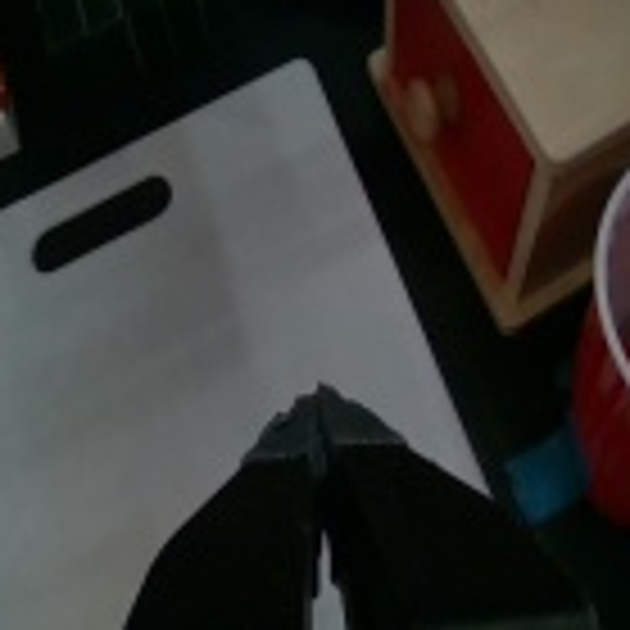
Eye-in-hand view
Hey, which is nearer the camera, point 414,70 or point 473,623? Point 473,623.
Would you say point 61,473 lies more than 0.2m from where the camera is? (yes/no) Yes.
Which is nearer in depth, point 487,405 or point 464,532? Point 464,532.
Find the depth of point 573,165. 0.286m.
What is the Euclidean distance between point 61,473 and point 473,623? 0.333m.
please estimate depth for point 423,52 0.373m.
